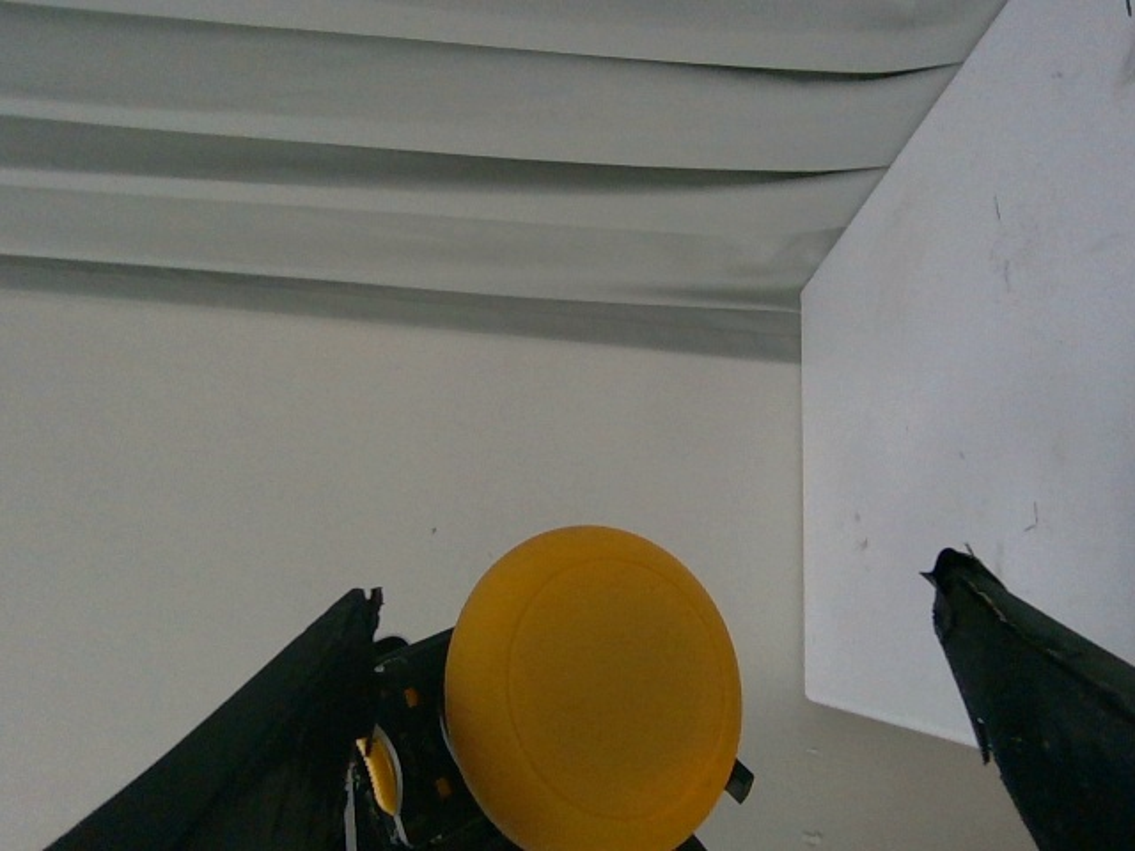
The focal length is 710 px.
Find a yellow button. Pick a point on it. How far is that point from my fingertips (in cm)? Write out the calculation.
Where the fingertips would meet: at (625, 592), depth: about 10.0 cm
Yellow button: at (593, 683), depth: about 8.1 cm
Ahead = object depth - fingertip depth = 8.1 - 10.0 = -1.9 cm
Right of the fingertips: about -0.5 cm
Down from the fingertips: about 0.6 cm
Total distance = sqrt(ahead^2 + right^2 + down^2) = sqrt((-1.9)^2 + (-0.5)^2 + 0.6^2) = 2.1 cm
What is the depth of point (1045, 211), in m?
0.419
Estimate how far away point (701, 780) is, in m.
0.080
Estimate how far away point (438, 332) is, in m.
0.834
